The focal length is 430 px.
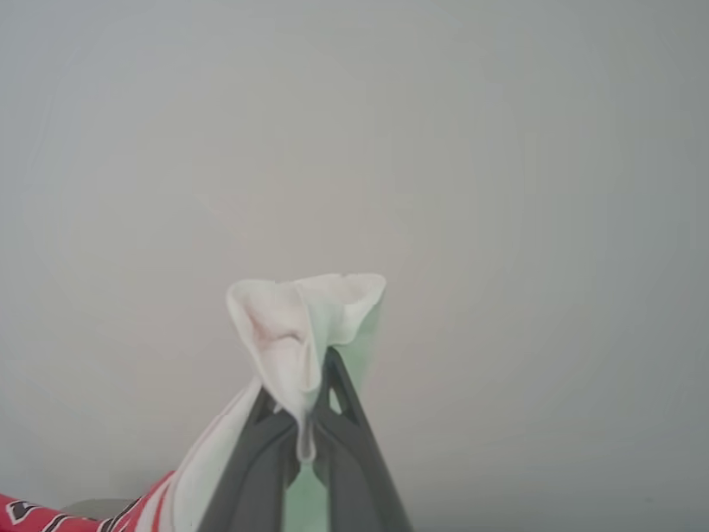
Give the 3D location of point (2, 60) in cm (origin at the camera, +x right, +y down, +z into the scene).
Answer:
(-40.5, -24.0, 45.0)

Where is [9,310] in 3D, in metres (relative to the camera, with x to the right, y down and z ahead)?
(-0.518, 0.067, 0.584)

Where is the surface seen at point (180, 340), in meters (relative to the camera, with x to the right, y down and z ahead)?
(-0.230, 0.099, 0.544)

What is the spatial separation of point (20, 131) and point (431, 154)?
482mm

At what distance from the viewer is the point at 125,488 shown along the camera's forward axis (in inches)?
26.63

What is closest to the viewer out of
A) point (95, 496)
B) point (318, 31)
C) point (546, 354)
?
point (318, 31)

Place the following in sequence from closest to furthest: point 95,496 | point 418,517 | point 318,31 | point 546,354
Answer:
point 318,31 < point 546,354 < point 418,517 < point 95,496

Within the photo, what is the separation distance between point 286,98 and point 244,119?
0.049 metres

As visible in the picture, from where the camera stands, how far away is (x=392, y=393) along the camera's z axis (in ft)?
1.701

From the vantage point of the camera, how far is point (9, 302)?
57.7cm

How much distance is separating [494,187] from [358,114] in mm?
141

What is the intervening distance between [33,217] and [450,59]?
1.734 ft

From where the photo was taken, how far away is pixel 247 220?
465 millimetres

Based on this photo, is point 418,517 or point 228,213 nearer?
point 228,213

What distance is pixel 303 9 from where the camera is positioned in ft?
1.262

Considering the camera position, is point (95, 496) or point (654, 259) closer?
point (654, 259)

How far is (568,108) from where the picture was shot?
0.383 metres

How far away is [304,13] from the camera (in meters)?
0.386

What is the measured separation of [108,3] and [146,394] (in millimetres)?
491

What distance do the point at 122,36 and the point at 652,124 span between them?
494mm

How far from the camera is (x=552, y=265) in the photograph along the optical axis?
0.431 metres

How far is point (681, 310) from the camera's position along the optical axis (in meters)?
0.426

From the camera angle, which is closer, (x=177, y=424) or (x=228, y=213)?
(x=228, y=213)
